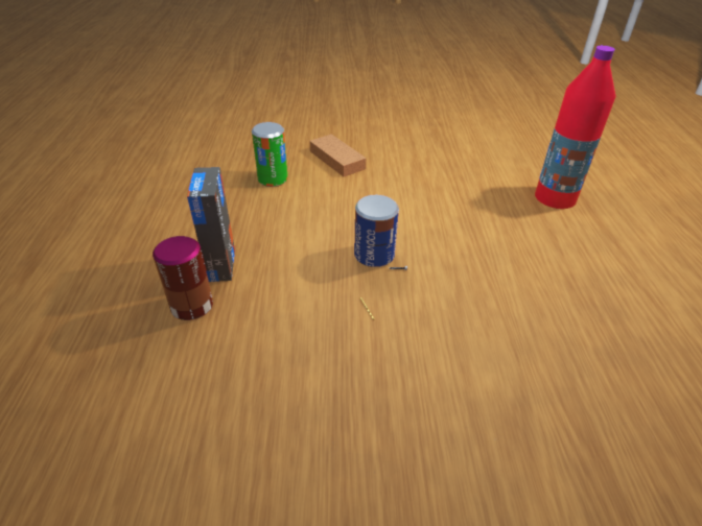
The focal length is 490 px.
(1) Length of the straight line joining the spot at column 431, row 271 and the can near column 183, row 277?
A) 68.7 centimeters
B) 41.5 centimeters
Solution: B
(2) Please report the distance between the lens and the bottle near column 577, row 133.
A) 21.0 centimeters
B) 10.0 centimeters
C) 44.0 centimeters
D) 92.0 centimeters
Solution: D
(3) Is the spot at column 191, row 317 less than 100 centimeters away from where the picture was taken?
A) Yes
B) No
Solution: A
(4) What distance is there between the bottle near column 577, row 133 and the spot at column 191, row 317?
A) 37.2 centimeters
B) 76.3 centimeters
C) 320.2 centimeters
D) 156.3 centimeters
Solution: B
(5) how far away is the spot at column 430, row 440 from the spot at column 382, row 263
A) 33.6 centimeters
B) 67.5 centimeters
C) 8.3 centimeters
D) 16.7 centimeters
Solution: A
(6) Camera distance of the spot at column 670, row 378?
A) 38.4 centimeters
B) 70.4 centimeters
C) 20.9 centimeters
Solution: B
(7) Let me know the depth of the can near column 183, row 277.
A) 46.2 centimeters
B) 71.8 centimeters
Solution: B
